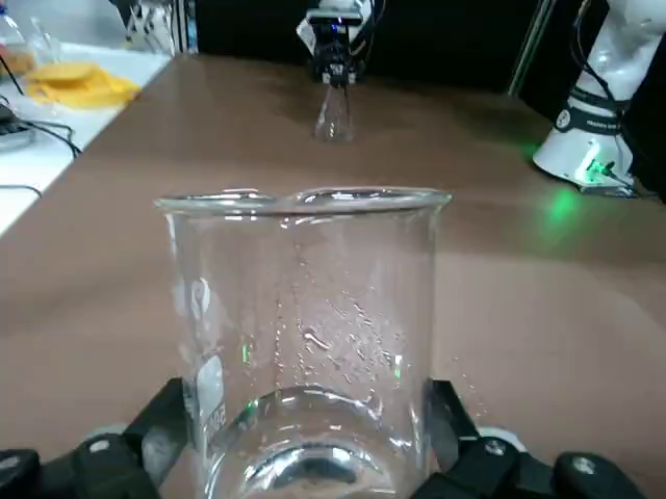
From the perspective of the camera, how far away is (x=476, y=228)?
684 mm

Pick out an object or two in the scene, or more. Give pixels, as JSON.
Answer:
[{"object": "beaker", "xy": [302, 333]}]

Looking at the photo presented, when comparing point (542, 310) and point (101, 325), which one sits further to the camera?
point (542, 310)

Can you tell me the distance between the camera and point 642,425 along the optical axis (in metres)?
0.416

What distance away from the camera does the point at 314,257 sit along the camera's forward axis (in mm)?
219

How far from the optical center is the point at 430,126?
1.068 m

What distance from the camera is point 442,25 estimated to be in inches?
52.28

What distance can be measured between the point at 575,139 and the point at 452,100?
0.536 metres

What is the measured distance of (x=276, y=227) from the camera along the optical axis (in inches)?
7.93

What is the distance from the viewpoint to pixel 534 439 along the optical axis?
0.386 meters

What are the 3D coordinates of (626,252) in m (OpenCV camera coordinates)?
(0.504, -0.006, 0.690)

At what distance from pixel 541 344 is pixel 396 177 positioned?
42.5cm

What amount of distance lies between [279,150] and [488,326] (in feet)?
1.761

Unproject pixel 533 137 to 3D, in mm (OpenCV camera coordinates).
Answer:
(551, -327, 1114)

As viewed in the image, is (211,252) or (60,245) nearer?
(211,252)

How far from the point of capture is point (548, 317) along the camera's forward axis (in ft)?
1.733

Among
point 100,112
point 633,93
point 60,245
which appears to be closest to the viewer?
point 60,245

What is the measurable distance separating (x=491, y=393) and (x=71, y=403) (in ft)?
1.322
